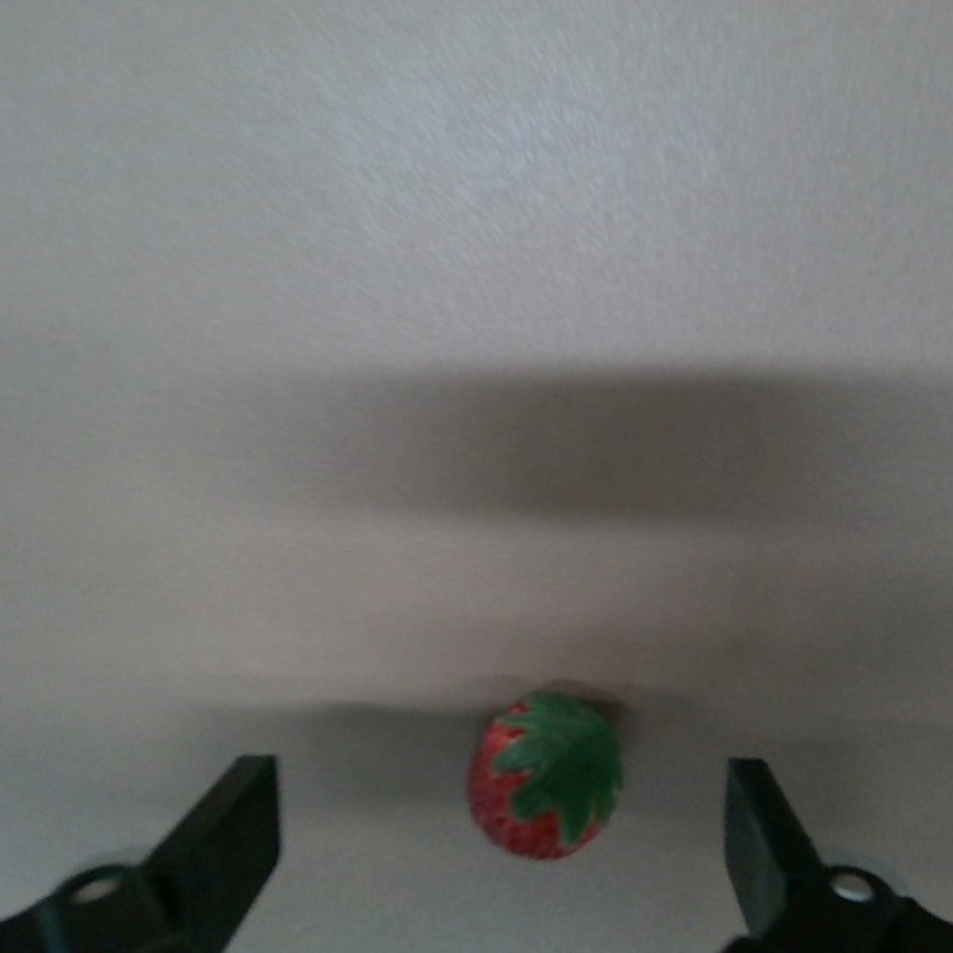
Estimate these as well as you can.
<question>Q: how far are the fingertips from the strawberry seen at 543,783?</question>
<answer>19 mm.</answer>
